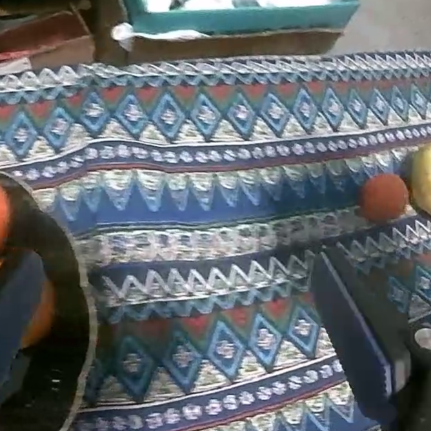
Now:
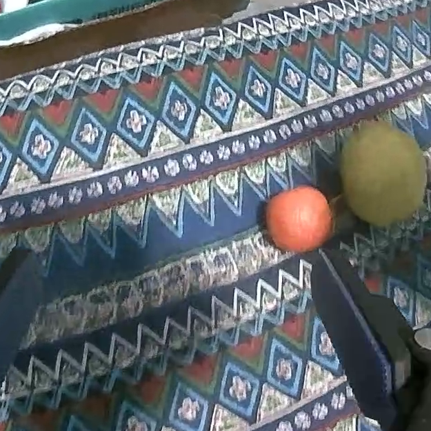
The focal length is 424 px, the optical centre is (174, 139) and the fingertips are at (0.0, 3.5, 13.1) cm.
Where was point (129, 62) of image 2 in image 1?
[272, 68]
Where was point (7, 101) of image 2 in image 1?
[182, 76]
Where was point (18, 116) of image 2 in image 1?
[190, 88]
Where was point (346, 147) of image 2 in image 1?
[417, 156]
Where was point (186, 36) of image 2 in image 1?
[307, 58]
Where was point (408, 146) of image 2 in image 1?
out of view
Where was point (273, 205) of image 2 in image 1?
[368, 186]
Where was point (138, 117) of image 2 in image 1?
[276, 108]
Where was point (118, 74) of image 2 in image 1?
[265, 74]
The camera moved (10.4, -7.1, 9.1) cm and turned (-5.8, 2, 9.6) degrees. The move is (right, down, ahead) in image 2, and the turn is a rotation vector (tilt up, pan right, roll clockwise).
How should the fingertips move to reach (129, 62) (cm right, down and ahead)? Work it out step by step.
Same point in image 1: (272, 68)
Lens distortion: small
Corrected for the turn = (272, 68) rotated by (5.8, -2, -9.6) degrees = (242, 9)
Disparity in x = 242 - 129 = 113 px
Pixels from centre = 242 - 174 = 68 px
Depth = (focal length * move right - pixels from centre * move ahead) / disparity = (424 * 10.4 - 68 * 9.1) / 113 = (4409.6 - 618.8) / 113 = 3790.8 / 113 = 33.5 cm
Right of the camera = (x - centre x) * depth / focal length = (129 - 174) * 33.5 / 424 = -3.6 cm
Down from the camera = (y - centre y) * depth / focal length = (62 - 139) * 33.5 / 424 = -6.1 cm
Offset = (right, down, depth) - fingertips = (-3.6, -6.1, 33.5) - (0.0, 3.5, 13.1) = (-3.6, -9.6, 20.4) cm
Between the fingers? no
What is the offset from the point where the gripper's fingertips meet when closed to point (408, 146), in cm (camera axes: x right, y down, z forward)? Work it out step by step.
Same point in image 1: out of view, so can't triangulate
Depth by eye ~ 27.4 cm
Right of the camera ~ 17.0 cm
Down from the camera ~ 0.5 cm
Offset = (right, down, depth) - fingertips = (17.0, 0.5, 27.4) - (0.0, 3.5, 13.1) = (17.0, -3.0, 14.3) cm
Between the fingers? no
